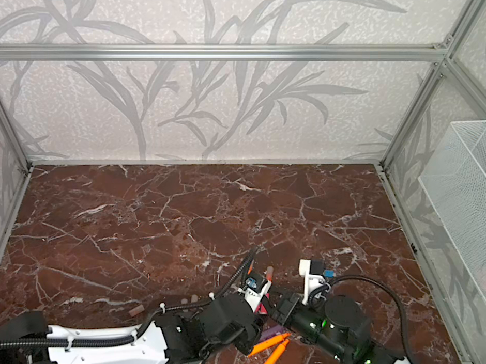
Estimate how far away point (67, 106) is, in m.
1.12
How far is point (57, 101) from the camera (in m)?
1.10
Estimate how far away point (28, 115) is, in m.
1.13
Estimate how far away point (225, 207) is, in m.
1.13
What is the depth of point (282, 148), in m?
1.25
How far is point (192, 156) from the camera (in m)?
1.26
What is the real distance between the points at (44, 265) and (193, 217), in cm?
42.2
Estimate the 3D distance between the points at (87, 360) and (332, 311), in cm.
39.5
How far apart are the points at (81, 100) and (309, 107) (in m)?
0.67
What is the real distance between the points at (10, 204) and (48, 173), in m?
0.15
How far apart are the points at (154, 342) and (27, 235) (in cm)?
65.9
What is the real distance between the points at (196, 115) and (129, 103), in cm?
20.1
